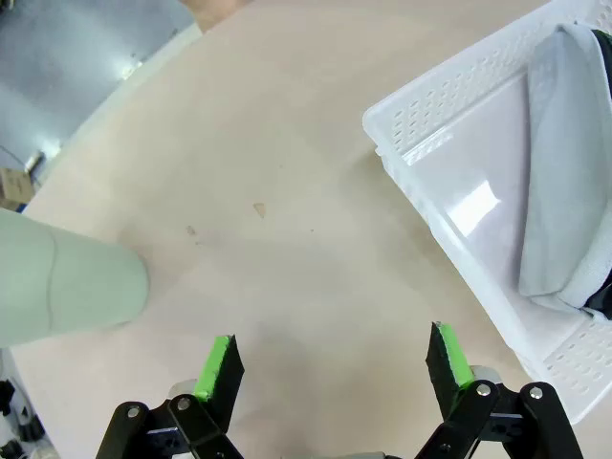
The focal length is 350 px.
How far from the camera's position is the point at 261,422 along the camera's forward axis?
0.240 metres

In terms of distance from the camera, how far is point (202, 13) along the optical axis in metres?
0.355

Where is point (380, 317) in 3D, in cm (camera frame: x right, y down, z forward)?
(5.1, 5.8, 23.5)

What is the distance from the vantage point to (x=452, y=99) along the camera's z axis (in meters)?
0.206

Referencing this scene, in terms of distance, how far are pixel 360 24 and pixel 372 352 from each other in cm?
27.4

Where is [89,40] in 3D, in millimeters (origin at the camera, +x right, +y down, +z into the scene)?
(-1138, -1015, 1348)

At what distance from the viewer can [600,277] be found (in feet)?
0.503

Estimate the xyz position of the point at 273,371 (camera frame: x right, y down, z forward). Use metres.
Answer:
(-0.025, 0.101, 0.244)

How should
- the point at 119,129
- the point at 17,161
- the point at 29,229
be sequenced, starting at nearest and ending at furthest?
1. the point at 29,229
2. the point at 119,129
3. the point at 17,161

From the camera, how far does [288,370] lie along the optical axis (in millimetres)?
242

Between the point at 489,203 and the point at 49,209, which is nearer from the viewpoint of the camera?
the point at 489,203

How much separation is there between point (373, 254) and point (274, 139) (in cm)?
11.8

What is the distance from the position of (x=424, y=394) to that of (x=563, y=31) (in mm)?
303

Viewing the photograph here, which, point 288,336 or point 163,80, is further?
point 163,80

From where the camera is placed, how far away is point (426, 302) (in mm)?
230

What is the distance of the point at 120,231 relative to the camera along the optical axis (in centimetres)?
28.6

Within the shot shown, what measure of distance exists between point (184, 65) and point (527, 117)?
31.5 centimetres

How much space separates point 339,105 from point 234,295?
0.168 m

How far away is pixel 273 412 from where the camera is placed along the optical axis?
0.786ft

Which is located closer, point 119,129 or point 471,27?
point 471,27

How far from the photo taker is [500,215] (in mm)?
227

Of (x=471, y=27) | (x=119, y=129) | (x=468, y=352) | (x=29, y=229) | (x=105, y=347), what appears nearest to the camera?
(x=29, y=229)

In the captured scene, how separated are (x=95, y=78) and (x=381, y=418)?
1.936 m
